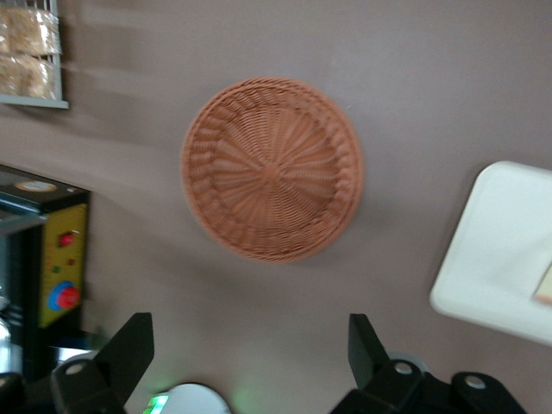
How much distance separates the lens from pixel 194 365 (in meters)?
0.71

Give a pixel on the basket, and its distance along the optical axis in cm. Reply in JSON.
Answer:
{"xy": [272, 167], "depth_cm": 56.8}

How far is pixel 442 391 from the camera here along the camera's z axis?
100mm

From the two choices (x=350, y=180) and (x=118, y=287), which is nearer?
(x=350, y=180)

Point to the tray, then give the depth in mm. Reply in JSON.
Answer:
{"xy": [501, 258], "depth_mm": 543}

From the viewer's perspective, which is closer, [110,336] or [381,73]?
[381,73]

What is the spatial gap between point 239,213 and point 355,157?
22.8cm

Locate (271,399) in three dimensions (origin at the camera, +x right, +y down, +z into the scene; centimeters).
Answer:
(-1.5, 39.5, 69.8)

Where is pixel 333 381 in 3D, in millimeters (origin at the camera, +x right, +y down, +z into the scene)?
(109, 337, 659)

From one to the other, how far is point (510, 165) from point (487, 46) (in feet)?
0.58

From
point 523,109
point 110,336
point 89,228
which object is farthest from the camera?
point 110,336

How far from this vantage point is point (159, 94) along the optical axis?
0.59m

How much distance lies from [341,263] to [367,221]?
90mm

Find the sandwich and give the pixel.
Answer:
[543,285]

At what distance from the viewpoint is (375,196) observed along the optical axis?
55.8 centimetres

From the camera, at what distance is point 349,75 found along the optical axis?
1.713ft

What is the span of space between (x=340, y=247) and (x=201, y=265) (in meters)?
0.27

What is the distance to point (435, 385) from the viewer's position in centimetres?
10.3

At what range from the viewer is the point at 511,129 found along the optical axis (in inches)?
19.63

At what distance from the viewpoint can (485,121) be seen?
0.50 m
